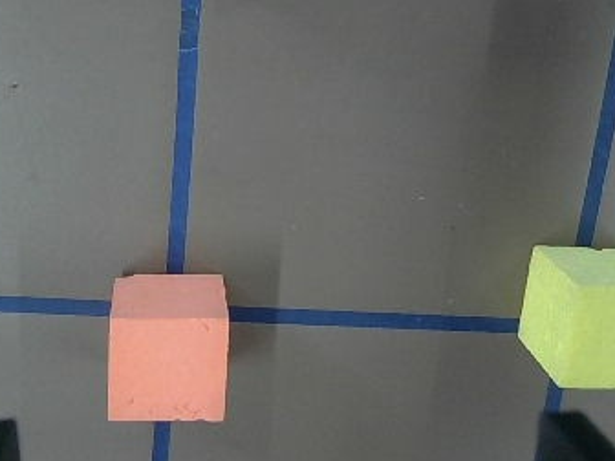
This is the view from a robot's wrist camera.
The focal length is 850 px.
Operator: Determine whether the gripper is lined up with the orange cube to a tolerance of 1 inch.
(a) No
(b) Yes
Robot: a
Operator: Given the gripper's current pointing direction, how far ahead of the fingertips is the orange cube?
(a) 10.4 inches
(b) 3.7 inches
(c) 17.4 inches
(d) 6.2 inches
Robot: a
